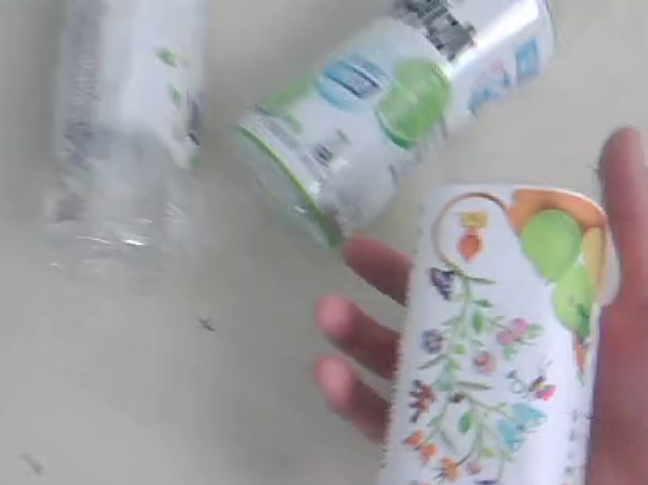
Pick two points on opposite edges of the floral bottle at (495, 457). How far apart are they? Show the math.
Real size ~ 5.3 cm
Edge pixels: (388, 446), (586, 467)
Size in pixels = sqrt((586 - 388)**2 + (467 - 446)**2) = 199 px
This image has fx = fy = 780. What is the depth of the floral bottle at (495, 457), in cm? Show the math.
Distance from the camera = focal length * real size / size in pixels = 780 * 5.3 / 199 = 20.8 cm
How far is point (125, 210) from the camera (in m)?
0.34
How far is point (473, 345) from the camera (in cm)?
21.0
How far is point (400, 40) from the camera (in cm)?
33.4
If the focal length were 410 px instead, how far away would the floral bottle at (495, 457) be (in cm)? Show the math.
Distance from the camera = focal length * real size / size in pixels = 410 * 5.3 / 199 = 10.9 cm
